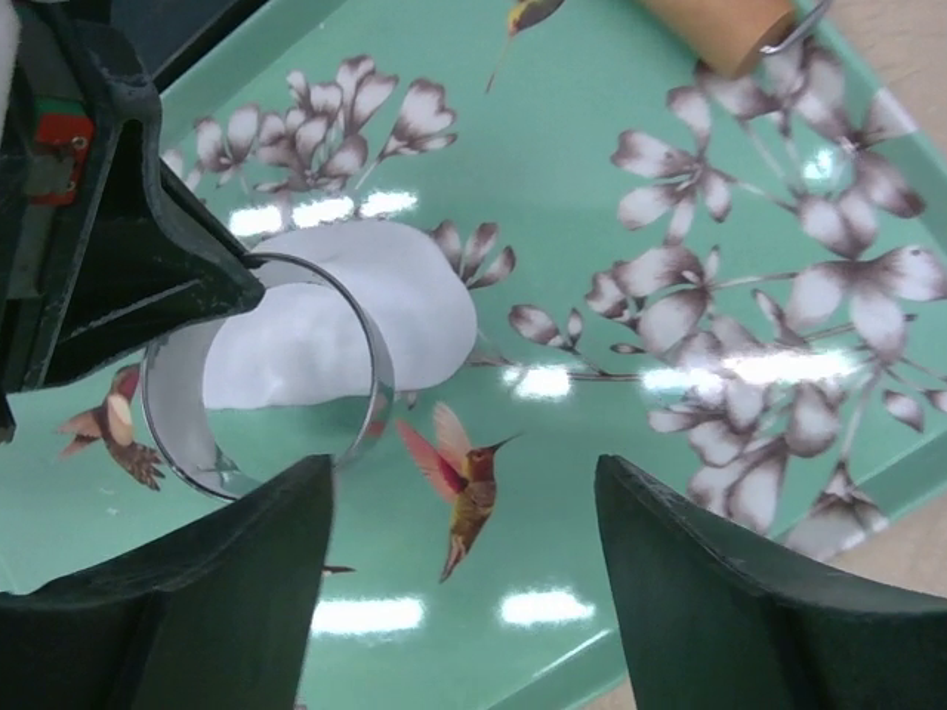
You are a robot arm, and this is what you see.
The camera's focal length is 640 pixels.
Operator: If I draw an arrow from the gripper to the wooden rolling pin at 724,28, does it point right or left?
A) right
B) left
Robot: A
Operator: Suppose the left side of the image were blacked out. Would the part of the green flowered tray at 771,318 be hidden?
A) yes
B) no
Robot: B
